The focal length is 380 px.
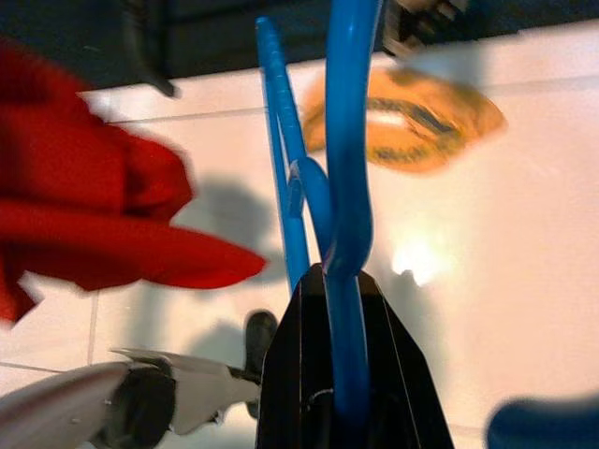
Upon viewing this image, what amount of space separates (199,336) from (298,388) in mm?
738

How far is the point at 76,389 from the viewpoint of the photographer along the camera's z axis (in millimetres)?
305

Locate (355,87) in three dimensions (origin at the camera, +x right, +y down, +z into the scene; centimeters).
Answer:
(0.9, -2.1, 6.1)

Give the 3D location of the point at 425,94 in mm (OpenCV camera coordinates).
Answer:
(231, -224, 683)

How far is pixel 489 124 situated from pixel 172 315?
704 mm

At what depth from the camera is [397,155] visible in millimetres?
696

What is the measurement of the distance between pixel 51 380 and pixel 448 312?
0.580 meters

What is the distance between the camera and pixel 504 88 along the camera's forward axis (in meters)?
0.661

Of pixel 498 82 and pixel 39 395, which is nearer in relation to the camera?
pixel 39 395

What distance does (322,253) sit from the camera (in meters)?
0.070

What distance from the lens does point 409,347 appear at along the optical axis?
7.3 cm

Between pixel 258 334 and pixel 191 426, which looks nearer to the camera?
pixel 191 426

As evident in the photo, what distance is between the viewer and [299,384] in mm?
65

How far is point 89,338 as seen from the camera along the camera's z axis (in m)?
0.802

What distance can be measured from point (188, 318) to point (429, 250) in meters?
0.484

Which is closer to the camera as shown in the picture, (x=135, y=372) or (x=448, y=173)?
(x=135, y=372)

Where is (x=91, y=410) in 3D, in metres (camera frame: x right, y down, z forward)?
(-0.173, 0.161, 0.311)

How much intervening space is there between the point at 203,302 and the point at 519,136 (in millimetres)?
663

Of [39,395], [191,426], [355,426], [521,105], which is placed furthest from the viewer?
[521,105]

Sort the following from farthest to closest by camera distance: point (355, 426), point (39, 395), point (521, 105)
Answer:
point (521, 105), point (39, 395), point (355, 426)

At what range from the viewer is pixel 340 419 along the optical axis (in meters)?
0.063

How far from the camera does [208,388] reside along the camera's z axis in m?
0.438
